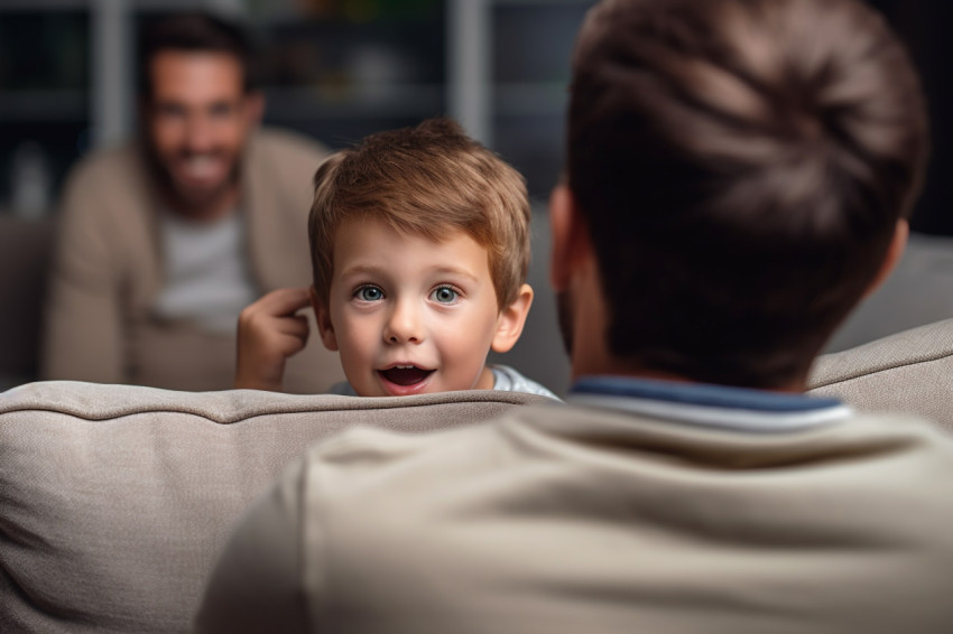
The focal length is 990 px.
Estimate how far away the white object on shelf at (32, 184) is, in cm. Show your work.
Edge pixels: (30, 141), (30, 218)
Real size ≈ 33.8 cm
Apparent size = 218 - 141 = 77 px
Depth = focal length · real size / apparent size = 990 · 33.8 / 77 = 434.6 cm
